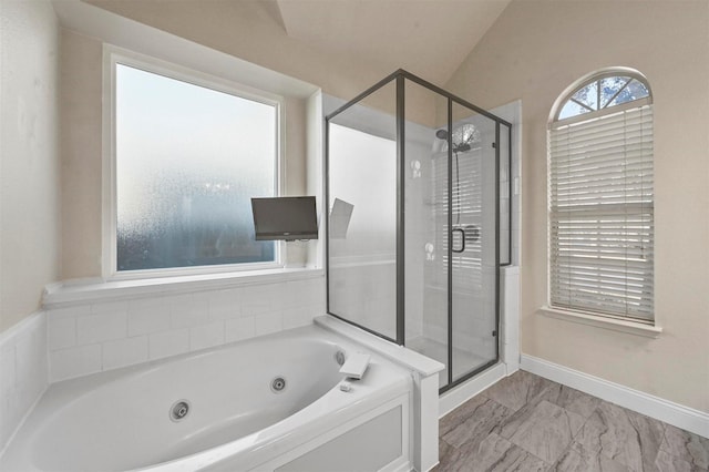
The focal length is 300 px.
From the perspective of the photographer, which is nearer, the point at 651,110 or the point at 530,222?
the point at 651,110

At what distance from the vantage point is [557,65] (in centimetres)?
236

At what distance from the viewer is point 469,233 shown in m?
2.29

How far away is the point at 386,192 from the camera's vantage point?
1903mm

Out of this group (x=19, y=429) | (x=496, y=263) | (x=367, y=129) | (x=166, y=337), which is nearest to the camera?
(x=19, y=429)

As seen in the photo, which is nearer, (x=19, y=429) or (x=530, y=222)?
(x=19, y=429)

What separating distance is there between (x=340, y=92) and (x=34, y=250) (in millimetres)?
2115

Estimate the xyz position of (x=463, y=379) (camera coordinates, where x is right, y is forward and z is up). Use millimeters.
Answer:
(796, 2168, -1046)

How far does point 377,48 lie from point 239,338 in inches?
98.9

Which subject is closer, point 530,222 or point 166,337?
point 166,337

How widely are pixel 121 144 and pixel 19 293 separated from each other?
1.00m

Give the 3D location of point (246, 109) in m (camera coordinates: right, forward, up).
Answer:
(-0.83, 2.29, 0.98)

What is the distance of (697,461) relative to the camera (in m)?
1.54

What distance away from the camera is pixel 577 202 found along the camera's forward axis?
2283 mm

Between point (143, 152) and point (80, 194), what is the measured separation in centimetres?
42

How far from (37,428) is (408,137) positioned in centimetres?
221

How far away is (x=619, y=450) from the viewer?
1.63 m

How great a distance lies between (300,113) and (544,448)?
9.15 feet

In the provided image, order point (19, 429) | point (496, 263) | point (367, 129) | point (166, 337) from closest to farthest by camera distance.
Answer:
point (19, 429) < point (166, 337) < point (367, 129) < point (496, 263)

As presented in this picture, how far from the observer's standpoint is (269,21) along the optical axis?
6.70 feet

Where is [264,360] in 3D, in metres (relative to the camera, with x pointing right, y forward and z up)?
(-0.58, 1.91, -0.80)

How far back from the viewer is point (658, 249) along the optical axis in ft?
6.19

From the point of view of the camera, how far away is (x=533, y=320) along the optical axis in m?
2.50
